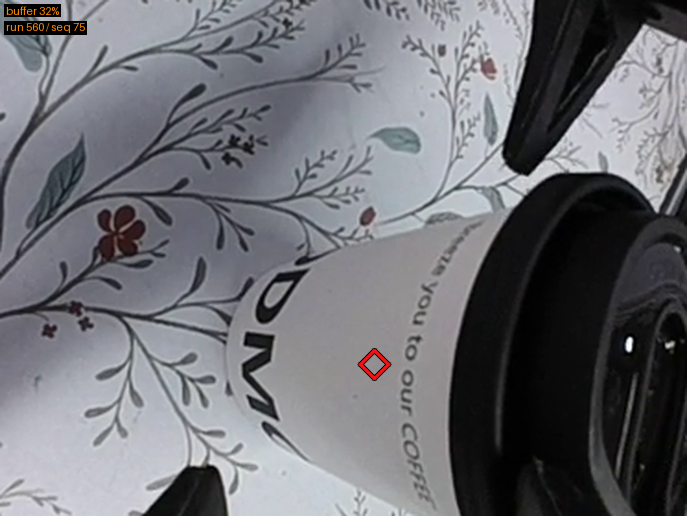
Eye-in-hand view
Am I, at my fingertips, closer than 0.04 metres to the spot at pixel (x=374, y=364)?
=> Yes.
